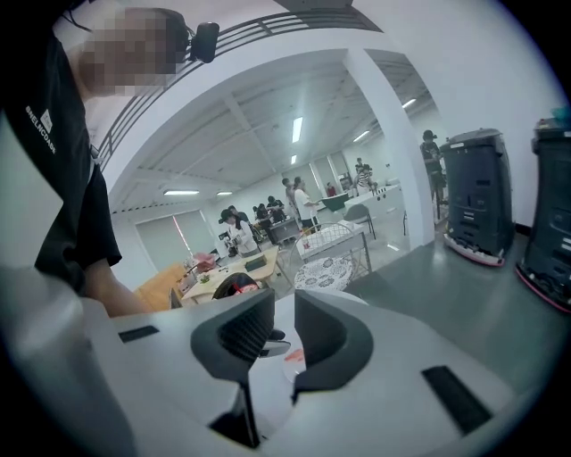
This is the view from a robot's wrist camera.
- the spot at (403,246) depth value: 68.0 inches
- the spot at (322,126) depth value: 121.4 inches
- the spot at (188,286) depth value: 122.8 inches
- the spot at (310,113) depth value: 92.4 inches
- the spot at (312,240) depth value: 54.3 inches
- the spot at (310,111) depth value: 88.2 inches
